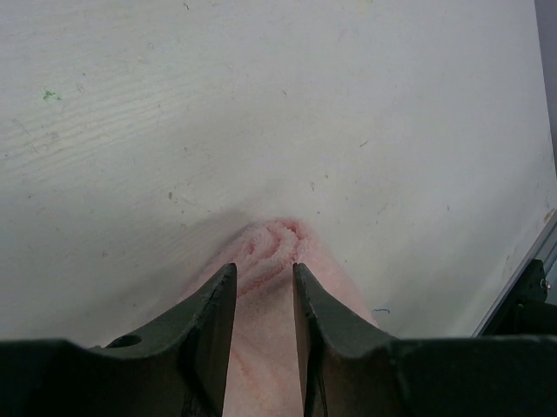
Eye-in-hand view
TCP lateral offset to the pink towel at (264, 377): 3 mm to the left
